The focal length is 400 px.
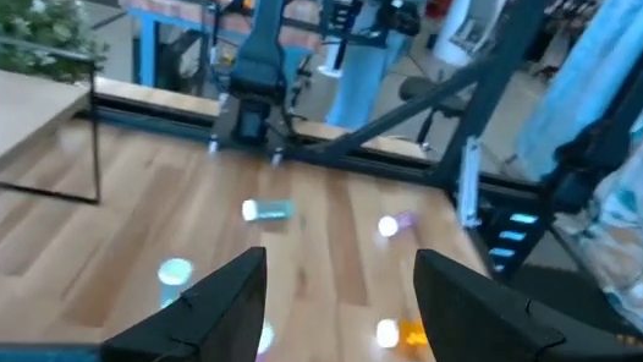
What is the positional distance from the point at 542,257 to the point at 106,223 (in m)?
2.40

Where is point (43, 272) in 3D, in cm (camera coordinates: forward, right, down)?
(37.9, -27.6, 9.0)

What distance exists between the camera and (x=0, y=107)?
0.34 metres

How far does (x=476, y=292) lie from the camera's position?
3.03 inches

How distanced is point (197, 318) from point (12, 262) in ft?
1.41

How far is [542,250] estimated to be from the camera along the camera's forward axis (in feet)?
7.66

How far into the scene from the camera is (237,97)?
653 mm

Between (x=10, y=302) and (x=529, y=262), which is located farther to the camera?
(x=529, y=262)

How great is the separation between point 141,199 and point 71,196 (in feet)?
0.26

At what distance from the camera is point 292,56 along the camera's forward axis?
1.62 meters

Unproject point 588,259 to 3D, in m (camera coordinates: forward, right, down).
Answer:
(2.373, 1.602, 0.475)

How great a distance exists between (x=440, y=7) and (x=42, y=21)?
5.33 metres

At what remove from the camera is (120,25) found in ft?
12.30

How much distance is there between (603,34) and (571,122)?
672 millimetres

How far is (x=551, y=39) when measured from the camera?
18.124 ft

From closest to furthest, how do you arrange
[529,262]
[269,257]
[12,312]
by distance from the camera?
[12,312]
[269,257]
[529,262]

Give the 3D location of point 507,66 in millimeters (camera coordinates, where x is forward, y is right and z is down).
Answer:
(617, 285, -174)

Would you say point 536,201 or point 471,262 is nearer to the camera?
point 471,262

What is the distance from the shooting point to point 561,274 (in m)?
2.17

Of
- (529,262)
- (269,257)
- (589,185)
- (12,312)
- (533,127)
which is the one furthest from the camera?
(533,127)

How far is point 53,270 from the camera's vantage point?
38.3cm

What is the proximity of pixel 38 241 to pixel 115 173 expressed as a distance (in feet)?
0.51
